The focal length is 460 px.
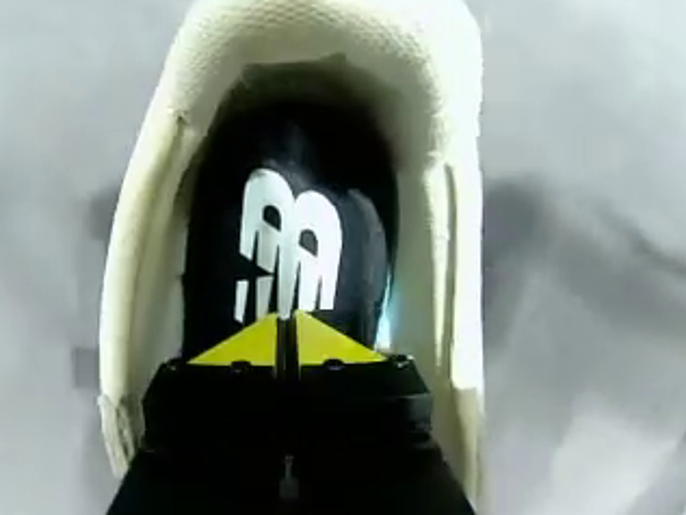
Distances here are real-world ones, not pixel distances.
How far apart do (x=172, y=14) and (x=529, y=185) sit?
0.165 meters

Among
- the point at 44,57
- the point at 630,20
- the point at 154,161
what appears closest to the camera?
the point at 154,161

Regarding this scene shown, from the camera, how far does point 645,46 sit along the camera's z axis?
0.201 metres

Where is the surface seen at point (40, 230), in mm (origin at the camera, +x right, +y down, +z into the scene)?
(-113, -5, 147)

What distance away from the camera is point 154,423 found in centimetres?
7.3

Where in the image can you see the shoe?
[299,1]

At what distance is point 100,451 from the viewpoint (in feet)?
0.530

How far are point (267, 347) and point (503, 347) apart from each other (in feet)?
0.443

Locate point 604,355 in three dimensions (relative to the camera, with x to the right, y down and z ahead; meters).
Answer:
(0.137, 0.059, 0.211)

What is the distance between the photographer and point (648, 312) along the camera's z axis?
216mm

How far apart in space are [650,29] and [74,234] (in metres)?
0.312

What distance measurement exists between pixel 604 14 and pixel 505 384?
19.3cm

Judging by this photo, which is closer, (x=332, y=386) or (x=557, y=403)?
(x=332, y=386)

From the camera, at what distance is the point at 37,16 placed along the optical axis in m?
0.135

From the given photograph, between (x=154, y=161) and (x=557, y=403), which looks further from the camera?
(x=557, y=403)

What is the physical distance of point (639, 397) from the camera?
0.223 m

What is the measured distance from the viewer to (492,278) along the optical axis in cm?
18.9

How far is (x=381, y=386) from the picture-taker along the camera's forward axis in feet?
0.270
